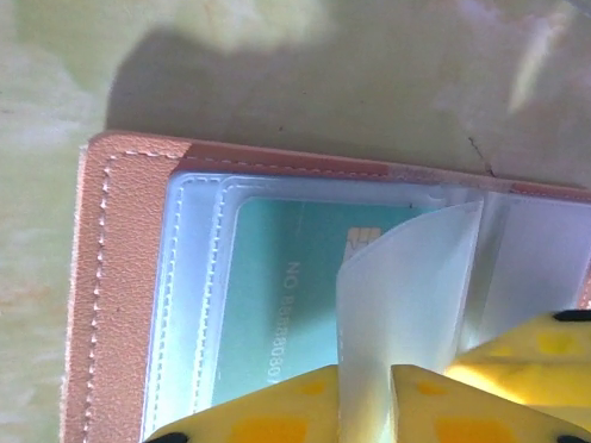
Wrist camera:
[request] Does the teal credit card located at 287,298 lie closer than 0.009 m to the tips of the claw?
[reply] no
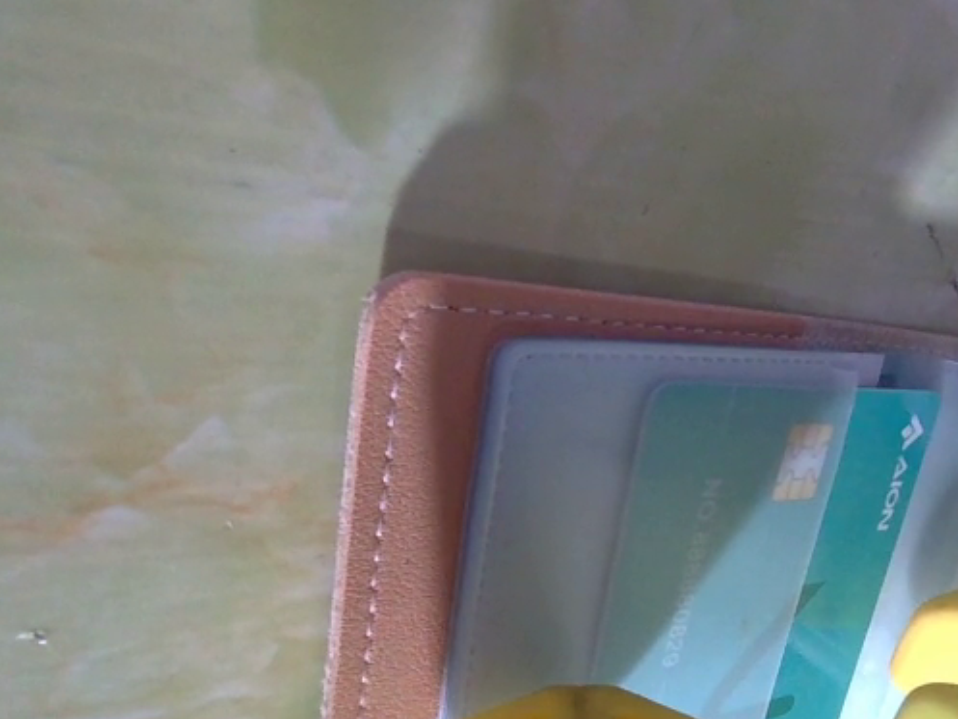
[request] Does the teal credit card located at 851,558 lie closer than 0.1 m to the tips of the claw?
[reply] yes
